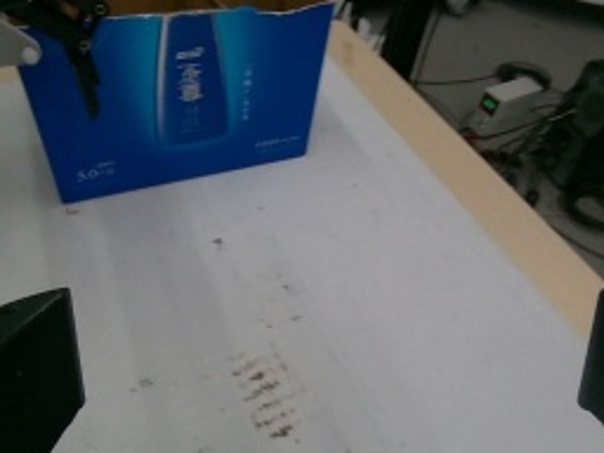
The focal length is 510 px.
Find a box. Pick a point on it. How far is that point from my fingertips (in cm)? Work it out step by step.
Where the fingertips would meet: pixel (322, 305), depth ≈ 11.2 cm
Box: pixel (208, 69), depth ≈ 41.7 cm
Forward = object depth - fingertip depth = 41.7 - 11.2 = 30.5 cm
Right of the fingertips ≈ -6.9 cm
Down from the fingertips ≈ -17.4 cm
Straight-line distance = √(forward² + right² + down²) = √(30.5² + (-6.9)² + (-17.4)²) = 35.8 cm
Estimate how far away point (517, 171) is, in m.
1.645
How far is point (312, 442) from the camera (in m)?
0.350
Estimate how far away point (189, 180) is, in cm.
50.1
